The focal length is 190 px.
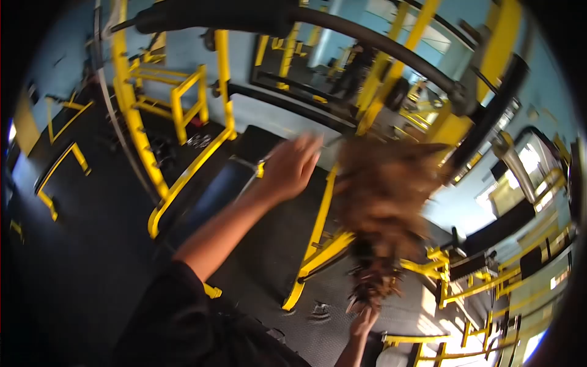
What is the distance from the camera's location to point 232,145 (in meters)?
1.756

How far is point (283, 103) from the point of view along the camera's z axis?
1.597 m

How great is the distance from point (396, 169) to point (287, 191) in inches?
9.50

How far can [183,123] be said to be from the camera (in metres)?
1.630

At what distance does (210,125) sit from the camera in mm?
2088

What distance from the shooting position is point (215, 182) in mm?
1181

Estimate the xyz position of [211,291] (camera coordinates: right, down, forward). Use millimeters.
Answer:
(-576, 724, 1058)

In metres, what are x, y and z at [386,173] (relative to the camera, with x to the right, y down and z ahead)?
(0.083, -0.011, 0.157)

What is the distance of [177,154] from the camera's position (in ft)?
5.322

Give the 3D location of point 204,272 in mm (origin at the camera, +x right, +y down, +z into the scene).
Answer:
(-170, 164, 301)

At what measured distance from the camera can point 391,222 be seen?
19.2 centimetres

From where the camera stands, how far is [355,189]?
196 millimetres

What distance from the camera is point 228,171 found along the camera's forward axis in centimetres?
122.7
